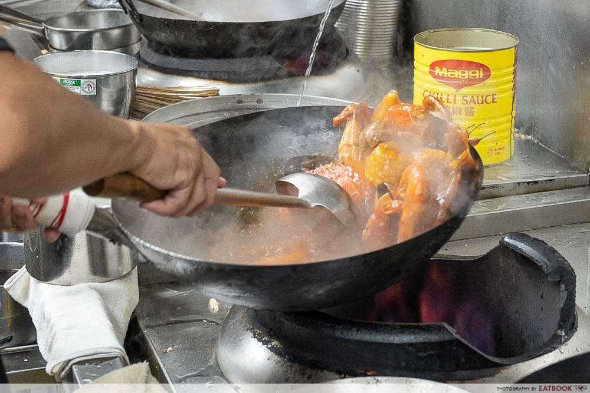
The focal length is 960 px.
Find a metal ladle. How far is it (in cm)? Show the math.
Pixel: (287, 188)
Endpoints: (86, 186), (355, 207)
Span in pixels = sqrt((355 - 86)^2 + (207 - 186)^2) = 270 px
Real span: about 33.2 cm
Distance = focal length * real span / span in pixels = 960 * 33.2 / 270 = 118.0 cm
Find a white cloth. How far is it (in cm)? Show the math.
Pixel: (76, 316)
Endpoints: (10, 294), (128, 319)
Span in pixels = sqrt((128 - 10)^2 + (319 - 294)^2) = 121 px
Real span: about 15.8 cm
Distance = focal length * real span / span in pixels = 960 * 15.8 / 121 = 125.4 cm
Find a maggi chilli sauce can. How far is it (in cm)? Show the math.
Pixel: (471, 83)
Endpoints: (441, 29), (511, 155)
Span in pixels = sqrt((511 - 441)^2 + (155 - 29)^2) = 144 px
Real span: about 22.5 cm
Distance = focal length * real span / span in pixels = 960 * 22.5 / 144 = 150.0 cm
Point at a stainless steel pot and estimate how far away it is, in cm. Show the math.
Pixel: (76, 259)
Endpoints: (24, 256), (137, 261)
Span in pixels = sqrt((137 - 24)^2 + (261 - 256)^2) = 113 px
Real span: about 15.4 cm
Distance = focal length * real span / span in pixels = 960 * 15.4 / 113 = 130.8 cm
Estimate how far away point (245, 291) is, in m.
1.000
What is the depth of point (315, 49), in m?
1.778
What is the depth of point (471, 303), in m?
1.244
